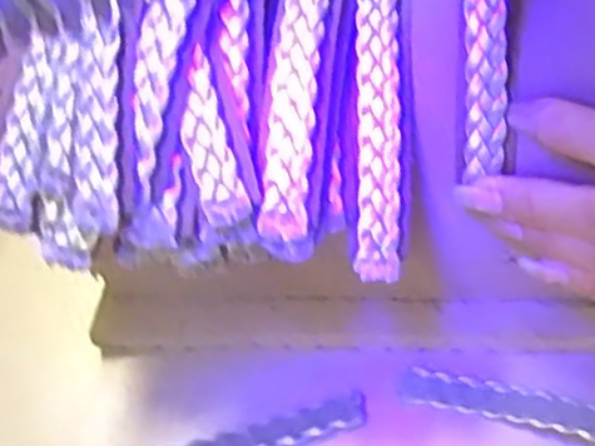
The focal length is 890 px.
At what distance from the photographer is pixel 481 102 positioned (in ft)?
0.895

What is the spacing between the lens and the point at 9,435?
0.356 metres

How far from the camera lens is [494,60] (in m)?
0.266

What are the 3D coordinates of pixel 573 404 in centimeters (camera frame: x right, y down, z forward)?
(9.9, 6.5, 31.0)

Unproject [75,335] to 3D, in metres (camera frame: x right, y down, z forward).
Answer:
(-0.084, 0.044, 0.378)

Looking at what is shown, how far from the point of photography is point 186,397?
351mm

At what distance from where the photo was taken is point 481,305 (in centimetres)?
33.2

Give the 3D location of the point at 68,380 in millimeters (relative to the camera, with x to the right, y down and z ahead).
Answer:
(-84, 60, 367)

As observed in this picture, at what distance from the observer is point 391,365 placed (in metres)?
0.333

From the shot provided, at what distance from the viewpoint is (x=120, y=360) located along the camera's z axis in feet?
1.198

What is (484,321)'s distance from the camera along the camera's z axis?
13.00 inches

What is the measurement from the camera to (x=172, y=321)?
355 millimetres
